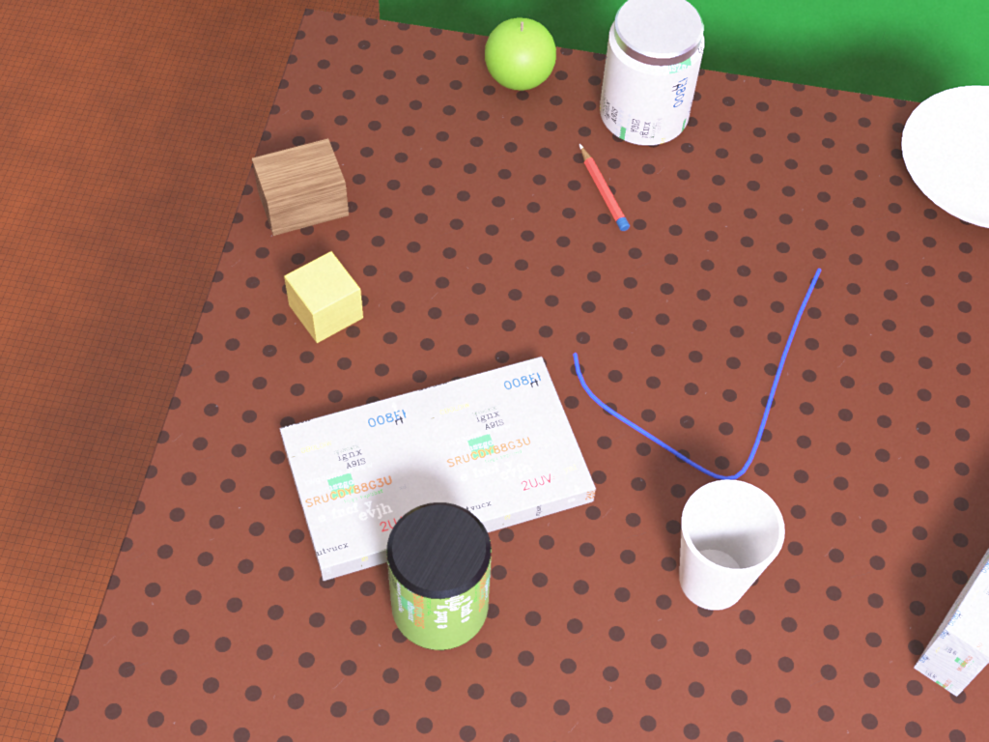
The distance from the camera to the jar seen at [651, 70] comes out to 127 centimetres.
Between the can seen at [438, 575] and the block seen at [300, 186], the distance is 41 centimetres.
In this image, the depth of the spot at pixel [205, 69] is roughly 263 centimetres.
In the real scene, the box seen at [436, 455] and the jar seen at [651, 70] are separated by 39 centimetres, point to point.
